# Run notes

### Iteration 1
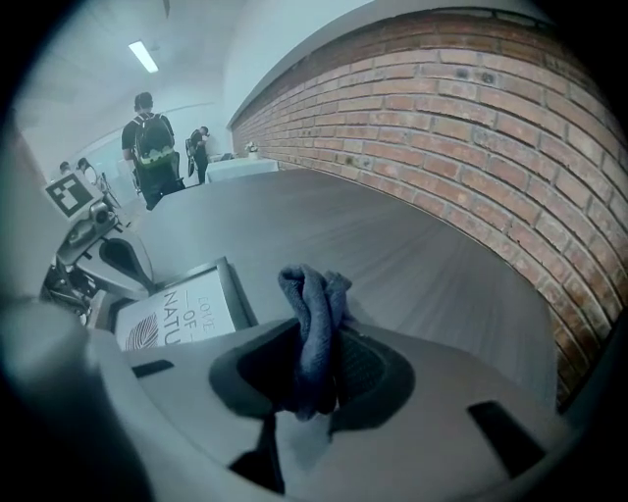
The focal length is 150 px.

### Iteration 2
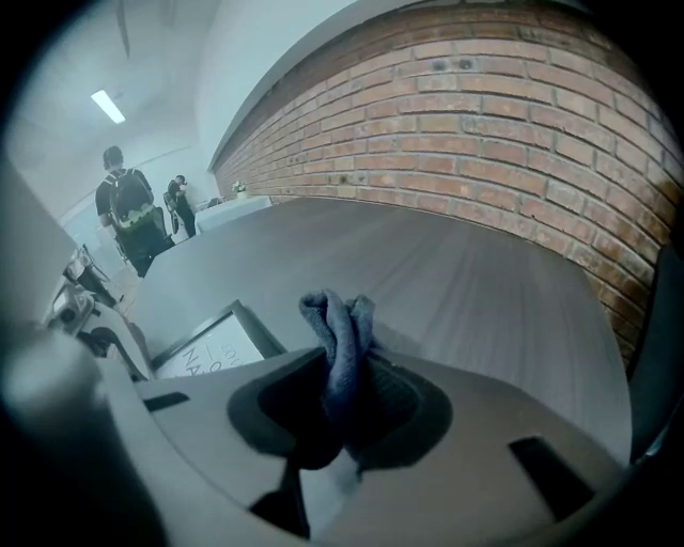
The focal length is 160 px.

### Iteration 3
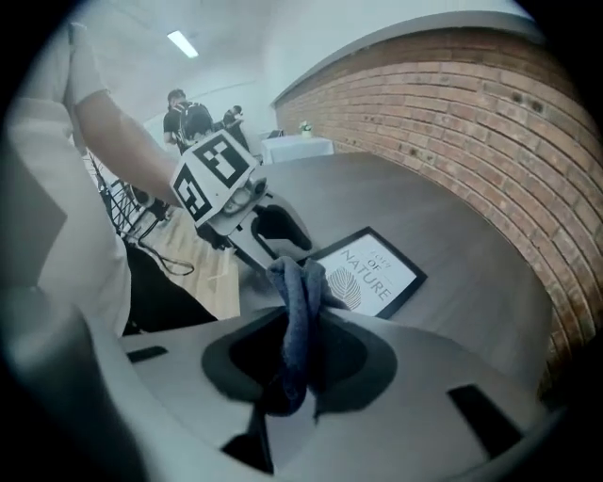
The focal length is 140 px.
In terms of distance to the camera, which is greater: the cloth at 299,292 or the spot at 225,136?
The spot at 225,136
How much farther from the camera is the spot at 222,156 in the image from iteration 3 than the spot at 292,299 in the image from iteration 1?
0.025 meters
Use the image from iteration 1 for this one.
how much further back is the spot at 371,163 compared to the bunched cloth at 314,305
0.424 meters
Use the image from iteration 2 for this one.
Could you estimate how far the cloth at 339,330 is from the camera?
0.092 meters
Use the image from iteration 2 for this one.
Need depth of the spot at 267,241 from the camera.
0.386 meters
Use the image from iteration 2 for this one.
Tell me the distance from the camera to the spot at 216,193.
3.006 meters
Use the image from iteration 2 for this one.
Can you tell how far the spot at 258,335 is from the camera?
0.159 meters
